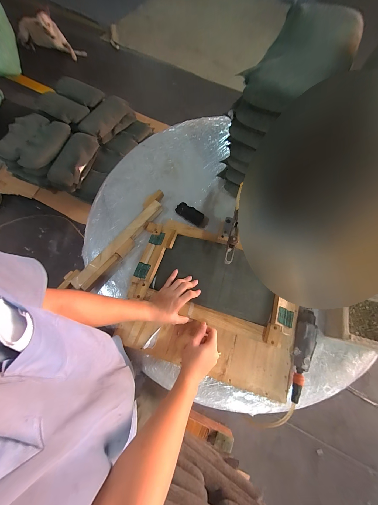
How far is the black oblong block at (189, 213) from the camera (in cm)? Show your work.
Endpoints: (177, 205), (203, 223)
Physical size: about 12.1 cm
Apparent size = sqrt((203 - 177)^2 + (223 - 205)^2) = 32 px
Focal length: about 190 px
Depth = focal length * physical size / apparent size = 190 * 12.1 / 32 = 71.8 cm
